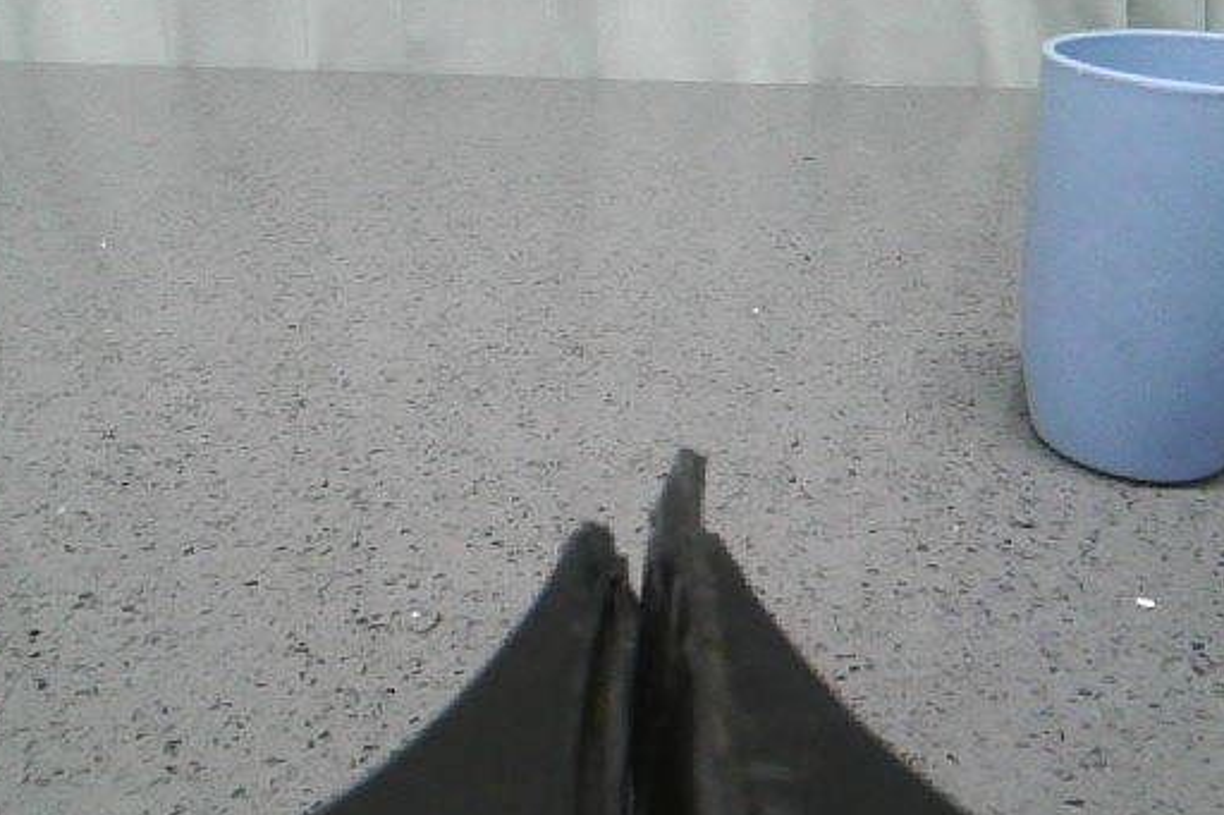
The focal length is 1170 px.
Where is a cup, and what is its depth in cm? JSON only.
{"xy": [1182, 247], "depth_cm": 27.2}
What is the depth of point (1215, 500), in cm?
30.3
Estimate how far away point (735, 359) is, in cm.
37.3
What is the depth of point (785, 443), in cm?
32.4
